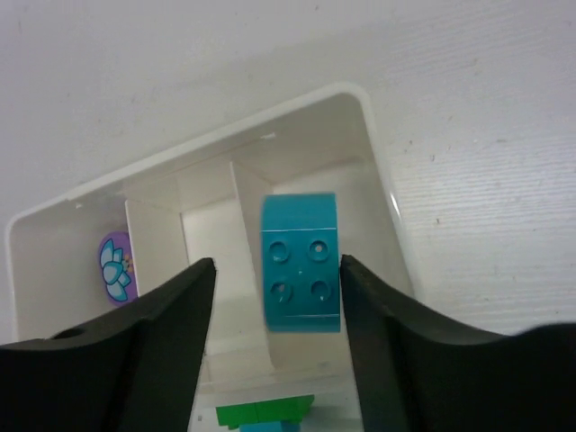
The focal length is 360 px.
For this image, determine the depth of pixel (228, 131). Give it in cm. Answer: 20 centimeters.
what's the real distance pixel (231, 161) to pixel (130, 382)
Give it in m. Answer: 0.17 meters.
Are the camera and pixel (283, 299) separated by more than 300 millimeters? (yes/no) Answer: No.
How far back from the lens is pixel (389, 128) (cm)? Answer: 26 centimeters.
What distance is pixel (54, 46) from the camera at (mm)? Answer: 394 millimeters.
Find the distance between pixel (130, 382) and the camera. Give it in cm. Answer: 7 centimeters.
